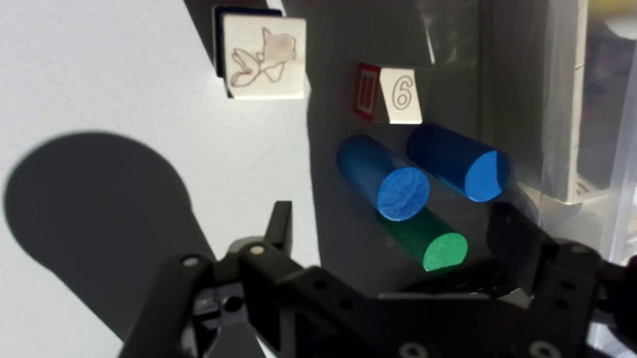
From where the picture was taken, the blue block at pixel column 390, row 183 is about 175 mm away.
From where the picture was taken, the green cylinder at pixel column 423, row 234 is about 205 mm away.
From where the picture was taken, the fish drawing at pixel column 264, row 62 is about 137 mm away.
The estimated distance from the green cylinder at pixel column 423, row 234 to the fish drawing at pixel column 264, row 62 is 128 mm.
The width of the blue block at pixel column 390, row 183 is 27 mm.
